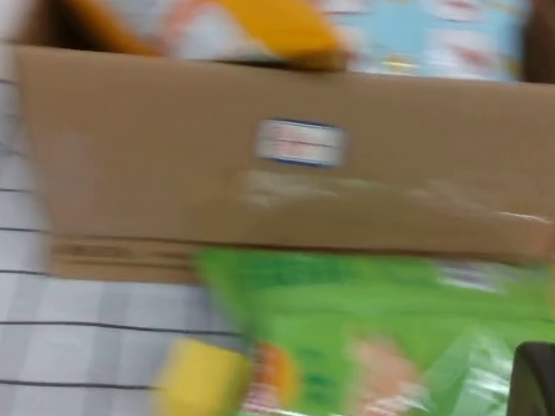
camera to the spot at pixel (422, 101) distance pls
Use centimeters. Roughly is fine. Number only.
37
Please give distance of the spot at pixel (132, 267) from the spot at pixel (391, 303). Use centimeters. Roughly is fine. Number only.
16
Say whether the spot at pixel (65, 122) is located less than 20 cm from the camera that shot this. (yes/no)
No.
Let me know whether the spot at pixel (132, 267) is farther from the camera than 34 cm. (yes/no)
Yes.
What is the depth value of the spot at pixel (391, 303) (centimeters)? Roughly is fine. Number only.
36
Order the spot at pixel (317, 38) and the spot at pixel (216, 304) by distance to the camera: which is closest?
spot at pixel (317, 38)
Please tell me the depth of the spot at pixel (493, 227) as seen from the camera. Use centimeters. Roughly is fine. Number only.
42
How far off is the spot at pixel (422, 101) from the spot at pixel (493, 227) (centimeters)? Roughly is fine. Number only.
10
